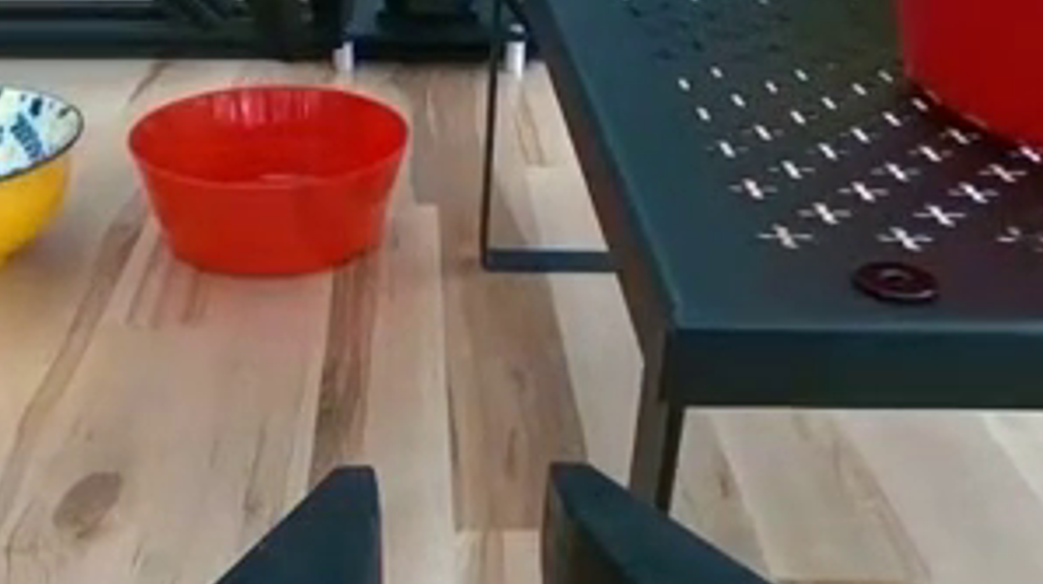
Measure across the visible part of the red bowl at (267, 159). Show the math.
True span ≈ 9.9 cm
Edges: (145, 180), (393, 180)
Span in the image = 393 - 145 = 248 px
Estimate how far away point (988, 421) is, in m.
0.375
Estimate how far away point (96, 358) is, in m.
0.420
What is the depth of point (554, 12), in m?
0.246
